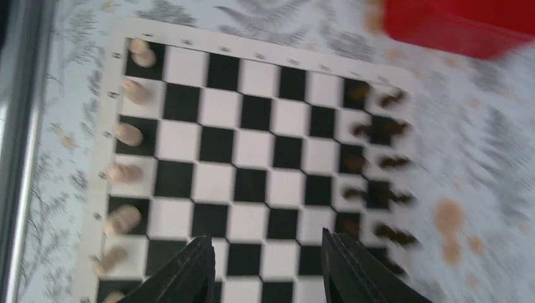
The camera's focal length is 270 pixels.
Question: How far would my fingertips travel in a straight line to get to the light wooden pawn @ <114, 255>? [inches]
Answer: 7.7 in

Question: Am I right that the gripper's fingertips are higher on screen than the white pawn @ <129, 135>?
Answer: no

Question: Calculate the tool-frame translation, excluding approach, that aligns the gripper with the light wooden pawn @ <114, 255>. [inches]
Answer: 5.4 in left and 4.2 in down

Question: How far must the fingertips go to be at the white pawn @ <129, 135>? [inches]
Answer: 7.1 in

